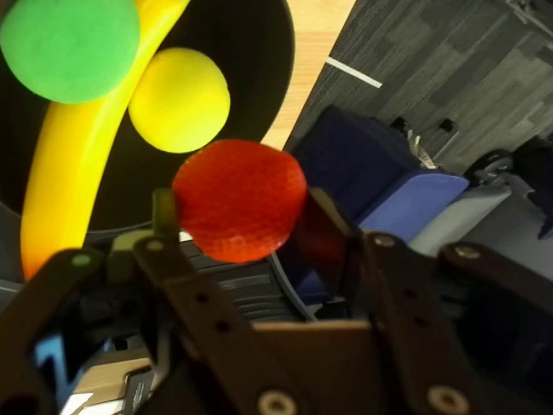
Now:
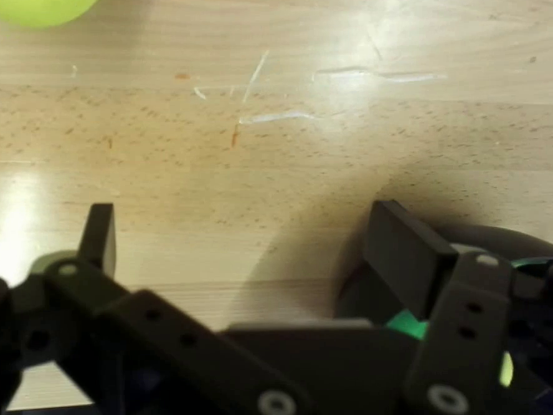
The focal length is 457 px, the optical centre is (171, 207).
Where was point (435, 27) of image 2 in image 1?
out of view
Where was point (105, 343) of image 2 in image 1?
on the gripper
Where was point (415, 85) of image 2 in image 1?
out of view
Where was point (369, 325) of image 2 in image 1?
on the gripper
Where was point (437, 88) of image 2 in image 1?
out of view
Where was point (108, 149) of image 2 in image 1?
out of view
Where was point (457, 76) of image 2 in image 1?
out of view
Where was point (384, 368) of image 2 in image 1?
on the gripper
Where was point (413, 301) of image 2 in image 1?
on the gripper
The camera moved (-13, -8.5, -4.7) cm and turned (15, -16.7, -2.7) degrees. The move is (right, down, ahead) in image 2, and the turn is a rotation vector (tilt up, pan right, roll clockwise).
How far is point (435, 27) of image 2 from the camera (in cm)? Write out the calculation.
In image 1: out of view, so can't triangulate
Depth ≈ 22.5 cm
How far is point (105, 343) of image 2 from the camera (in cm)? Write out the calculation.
In image 1: it moves with the camera, so can't triangulate
Depth ≈ 9.5 cm
